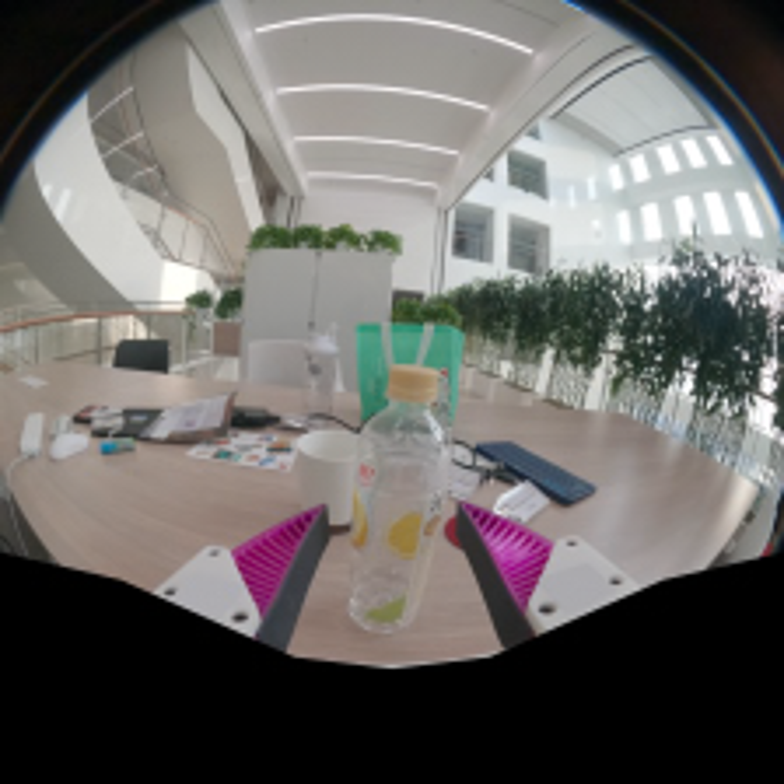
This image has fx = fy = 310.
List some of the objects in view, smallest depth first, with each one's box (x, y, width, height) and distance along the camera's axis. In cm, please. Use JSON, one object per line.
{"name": "clear plastic bottle", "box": [350, 364, 98, 270], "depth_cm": 17.2}
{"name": "white cup", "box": [294, 430, 63, 98], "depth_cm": 32.3}
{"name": "dark blue keyboard", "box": [476, 441, 119, 63], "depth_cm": 45.7}
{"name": "sticker sheet", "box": [186, 430, 112, 42], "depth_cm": 53.3}
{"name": "clear plastic bottle", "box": [304, 329, 36, 87], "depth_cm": 69.2}
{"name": "green bag", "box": [357, 322, 109, 102], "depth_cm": 71.5}
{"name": "white chair", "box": [245, 340, 63, 48], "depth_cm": 113.1}
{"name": "black chair", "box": [112, 340, 56, 34], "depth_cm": 130.4}
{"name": "green potted plant", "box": [248, 224, 46, 24], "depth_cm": 281.7}
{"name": "green potted plant", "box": [290, 224, 36, 24], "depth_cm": 292.6}
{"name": "green potted plant", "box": [182, 290, 32, 46], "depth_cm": 293.1}
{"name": "green potted plant", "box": [326, 224, 38, 28], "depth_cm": 297.1}
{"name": "green potted plant", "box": [214, 287, 28, 35], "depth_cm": 305.2}
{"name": "green potted plant", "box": [368, 231, 34, 25], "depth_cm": 305.4}
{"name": "green potted plant", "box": [392, 298, 32, 28], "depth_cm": 312.1}
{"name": "green potted plant", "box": [420, 298, 42, 31], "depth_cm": 314.0}
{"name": "green potted plant", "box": [476, 276, 42, 98], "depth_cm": 420.9}

